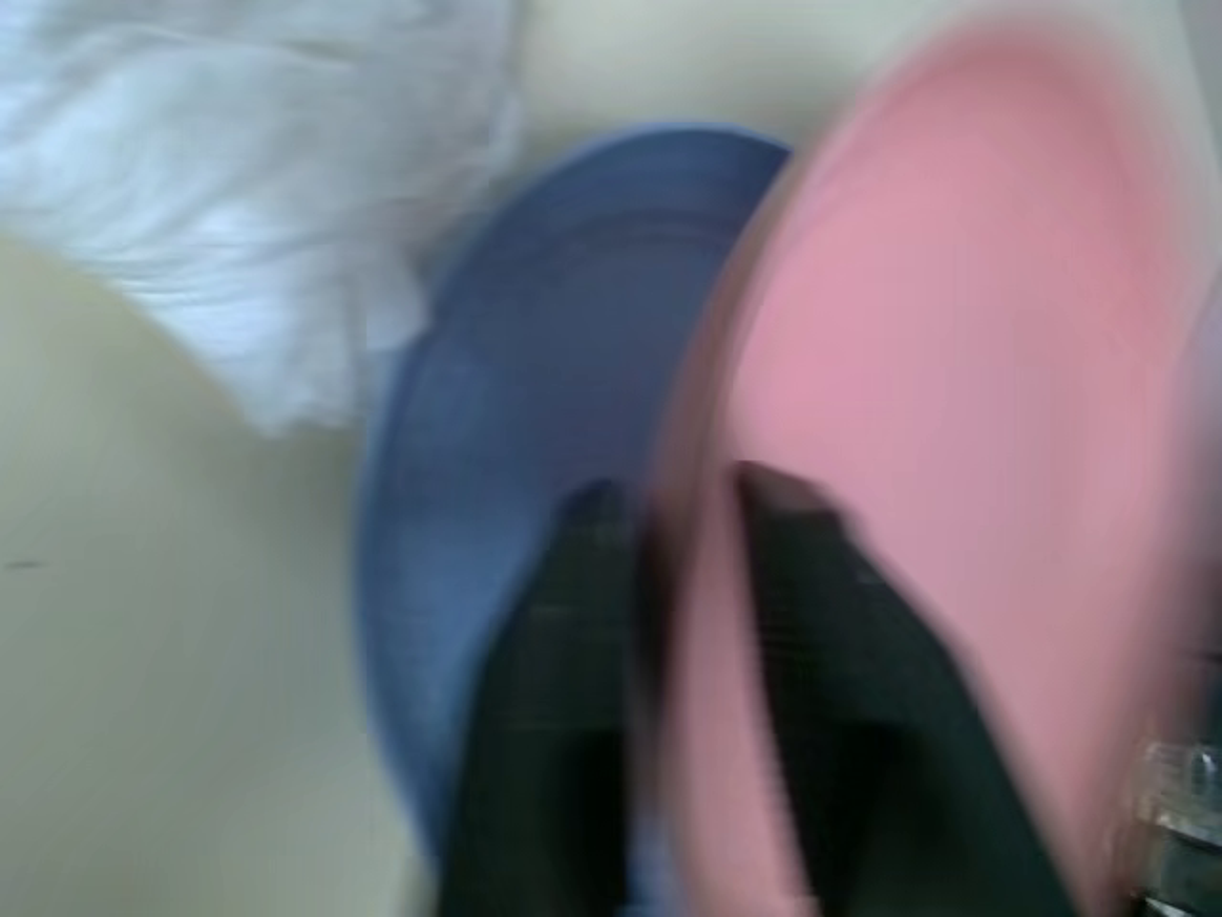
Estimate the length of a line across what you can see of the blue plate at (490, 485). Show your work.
Actual span ≈ 13.5 cm
Edge pixels: (377, 725), (661, 128)
Span in pixels = √((661 - 377)² + (725 - 128)²) = 661 px
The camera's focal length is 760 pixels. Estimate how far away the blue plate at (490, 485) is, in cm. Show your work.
Depth = focal length · actual span / span in pixels = 760 · 13.5 / 661 = 15.5 cm
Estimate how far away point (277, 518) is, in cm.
13.2
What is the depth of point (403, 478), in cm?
13.5
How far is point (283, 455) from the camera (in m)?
0.13
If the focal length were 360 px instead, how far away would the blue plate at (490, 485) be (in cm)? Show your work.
Depth = focal length · actual span / span in pixels = 360 · 13.5 / 661 = 7.4 cm
